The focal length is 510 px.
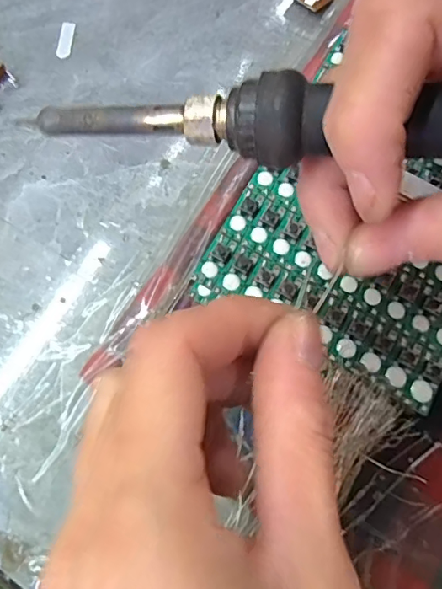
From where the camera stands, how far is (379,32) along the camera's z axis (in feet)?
0.312

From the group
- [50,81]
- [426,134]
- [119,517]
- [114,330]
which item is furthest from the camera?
[50,81]

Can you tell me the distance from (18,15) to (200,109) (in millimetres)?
211

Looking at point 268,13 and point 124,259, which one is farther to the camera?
point 268,13

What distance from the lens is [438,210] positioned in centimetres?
12.2

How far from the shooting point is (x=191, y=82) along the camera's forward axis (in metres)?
0.260

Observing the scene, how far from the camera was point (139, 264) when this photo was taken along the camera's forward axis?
242mm

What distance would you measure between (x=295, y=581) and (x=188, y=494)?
1.05 inches

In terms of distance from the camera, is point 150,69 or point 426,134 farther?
point 150,69

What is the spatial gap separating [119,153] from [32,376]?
0.115 m

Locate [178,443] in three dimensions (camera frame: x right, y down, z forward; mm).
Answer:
(-8, 26, 95)

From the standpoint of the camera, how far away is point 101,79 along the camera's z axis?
0.258m

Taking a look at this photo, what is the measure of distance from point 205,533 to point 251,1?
276mm

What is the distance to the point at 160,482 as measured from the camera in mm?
90

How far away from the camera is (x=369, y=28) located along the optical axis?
0.315ft

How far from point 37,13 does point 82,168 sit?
102mm

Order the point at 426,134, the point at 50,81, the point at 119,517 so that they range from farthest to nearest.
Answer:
the point at 50,81 > the point at 426,134 > the point at 119,517

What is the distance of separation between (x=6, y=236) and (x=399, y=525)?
21.4 cm

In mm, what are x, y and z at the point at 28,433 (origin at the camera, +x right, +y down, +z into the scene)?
(-85, 59, 223)

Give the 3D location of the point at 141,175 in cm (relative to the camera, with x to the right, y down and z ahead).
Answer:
(-4.1, -6.1, 24.9)

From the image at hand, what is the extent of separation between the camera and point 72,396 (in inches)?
8.88

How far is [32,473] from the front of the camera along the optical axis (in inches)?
8.71
